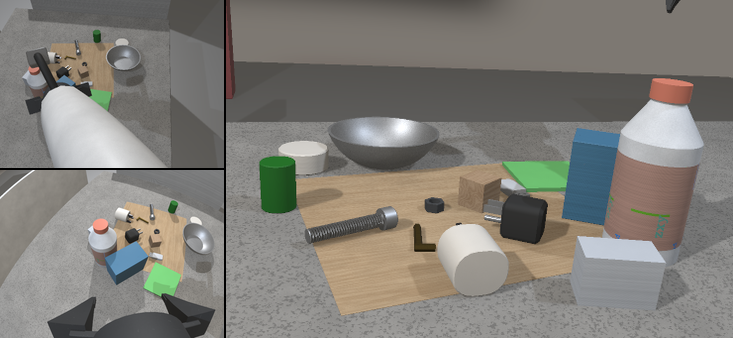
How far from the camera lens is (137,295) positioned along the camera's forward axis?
325 mm

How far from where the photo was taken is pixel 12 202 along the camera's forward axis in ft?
1.29

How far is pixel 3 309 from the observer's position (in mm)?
307

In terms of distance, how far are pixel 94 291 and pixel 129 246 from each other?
14.5 centimetres

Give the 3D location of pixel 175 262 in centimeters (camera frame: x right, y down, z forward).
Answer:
(18.5, 2.5, 36.3)

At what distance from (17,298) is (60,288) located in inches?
6.09

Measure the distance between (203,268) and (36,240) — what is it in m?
0.56

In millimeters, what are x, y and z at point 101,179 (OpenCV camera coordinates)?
(-54, -362, 588)

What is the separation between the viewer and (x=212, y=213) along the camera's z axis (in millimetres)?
464

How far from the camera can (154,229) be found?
16.64 inches

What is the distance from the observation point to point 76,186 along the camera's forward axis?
0.70 meters

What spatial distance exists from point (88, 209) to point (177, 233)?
0.33 m

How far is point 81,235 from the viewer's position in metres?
0.42

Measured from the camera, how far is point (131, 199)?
50.0 centimetres

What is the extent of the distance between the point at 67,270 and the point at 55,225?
0.19 metres

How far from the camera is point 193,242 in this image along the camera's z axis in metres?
0.39

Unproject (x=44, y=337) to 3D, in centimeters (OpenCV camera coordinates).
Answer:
(-17.6, 21.5, 27.6)
